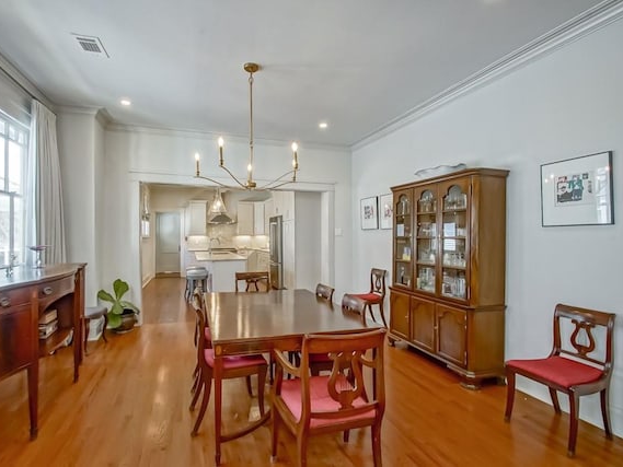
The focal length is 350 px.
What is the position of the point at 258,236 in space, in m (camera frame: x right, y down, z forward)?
(-1.49, 0.09, 9.78)

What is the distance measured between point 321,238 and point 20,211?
4280 mm

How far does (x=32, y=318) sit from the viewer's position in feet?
7.33

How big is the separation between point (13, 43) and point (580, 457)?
5057mm

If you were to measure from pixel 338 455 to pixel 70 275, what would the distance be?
2.54m

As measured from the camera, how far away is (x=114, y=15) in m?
2.40

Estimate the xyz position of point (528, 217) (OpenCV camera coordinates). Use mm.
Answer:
(1853, -141, 3053)

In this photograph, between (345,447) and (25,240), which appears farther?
(25,240)

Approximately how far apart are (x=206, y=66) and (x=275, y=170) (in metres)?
2.50

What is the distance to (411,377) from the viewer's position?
3.37 metres

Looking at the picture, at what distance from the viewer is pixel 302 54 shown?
2.94 metres

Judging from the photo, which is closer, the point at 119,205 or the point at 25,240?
the point at 25,240

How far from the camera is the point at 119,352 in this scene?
3.87 m

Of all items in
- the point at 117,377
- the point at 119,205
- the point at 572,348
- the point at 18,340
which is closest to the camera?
the point at 18,340

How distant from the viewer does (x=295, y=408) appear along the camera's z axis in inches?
73.0

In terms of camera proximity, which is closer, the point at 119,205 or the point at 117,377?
the point at 117,377

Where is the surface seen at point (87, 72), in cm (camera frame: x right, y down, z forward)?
(-214, -153, 325)

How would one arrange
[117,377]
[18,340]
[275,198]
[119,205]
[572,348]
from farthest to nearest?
[275,198] > [119,205] > [117,377] > [572,348] > [18,340]

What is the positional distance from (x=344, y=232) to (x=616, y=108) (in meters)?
3.91

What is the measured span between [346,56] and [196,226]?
791 centimetres

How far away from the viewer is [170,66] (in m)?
3.11

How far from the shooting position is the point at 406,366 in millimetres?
3635

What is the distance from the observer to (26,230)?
3549 millimetres
